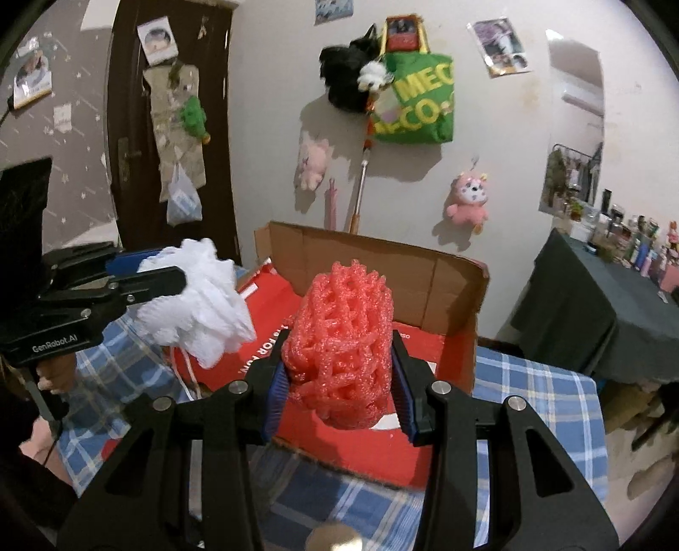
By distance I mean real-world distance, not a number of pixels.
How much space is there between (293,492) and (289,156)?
1.439m

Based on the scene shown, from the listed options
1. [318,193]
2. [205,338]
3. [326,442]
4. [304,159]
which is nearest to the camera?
[205,338]

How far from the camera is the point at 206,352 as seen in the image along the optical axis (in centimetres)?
15.4

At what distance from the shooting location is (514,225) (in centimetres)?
96.6

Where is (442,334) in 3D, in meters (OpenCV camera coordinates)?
(0.170, 0.104, 0.389)

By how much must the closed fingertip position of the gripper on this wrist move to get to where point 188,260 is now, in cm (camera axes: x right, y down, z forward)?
(-10.6, -4.4, 3.5)

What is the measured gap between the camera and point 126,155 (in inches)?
33.87

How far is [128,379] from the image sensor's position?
275 millimetres

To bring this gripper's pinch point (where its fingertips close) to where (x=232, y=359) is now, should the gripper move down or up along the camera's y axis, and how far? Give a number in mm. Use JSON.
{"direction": "down", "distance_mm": 91}

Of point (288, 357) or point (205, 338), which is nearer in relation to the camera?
point (288, 357)

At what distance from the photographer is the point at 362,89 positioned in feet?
2.594

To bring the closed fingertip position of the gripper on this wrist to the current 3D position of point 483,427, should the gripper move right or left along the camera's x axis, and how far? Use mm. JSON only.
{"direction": "right", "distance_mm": 42}

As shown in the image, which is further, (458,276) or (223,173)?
(223,173)

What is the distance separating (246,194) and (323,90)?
0.838 m

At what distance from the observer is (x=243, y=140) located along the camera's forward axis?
1.408 m

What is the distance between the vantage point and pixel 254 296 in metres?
0.426

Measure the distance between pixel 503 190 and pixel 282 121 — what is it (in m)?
1.162

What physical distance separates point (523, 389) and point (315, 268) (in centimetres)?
38.9

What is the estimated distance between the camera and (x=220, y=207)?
1561 mm

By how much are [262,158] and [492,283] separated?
1.441m

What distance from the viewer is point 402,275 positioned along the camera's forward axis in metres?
0.379

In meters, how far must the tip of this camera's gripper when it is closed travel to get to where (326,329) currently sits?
0.037

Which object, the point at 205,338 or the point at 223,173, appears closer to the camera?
the point at 205,338

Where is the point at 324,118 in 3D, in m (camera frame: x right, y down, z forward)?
(-0.062, -0.751, 1.142)

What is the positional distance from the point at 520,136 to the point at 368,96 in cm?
65.8

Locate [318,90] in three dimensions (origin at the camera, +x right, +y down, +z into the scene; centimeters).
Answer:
(-9.4, -89.8, 108.0)

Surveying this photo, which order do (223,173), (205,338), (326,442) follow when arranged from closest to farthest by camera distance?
1. (205,338)
2. (326,442)
3. (223,173)
